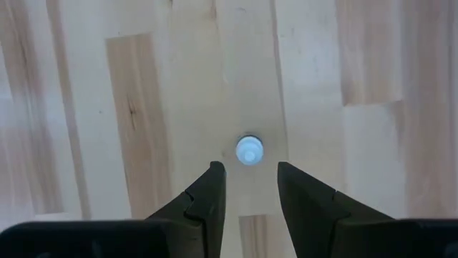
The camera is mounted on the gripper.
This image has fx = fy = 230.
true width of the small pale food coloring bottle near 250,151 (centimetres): 1.7
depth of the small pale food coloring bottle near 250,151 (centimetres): 14.6
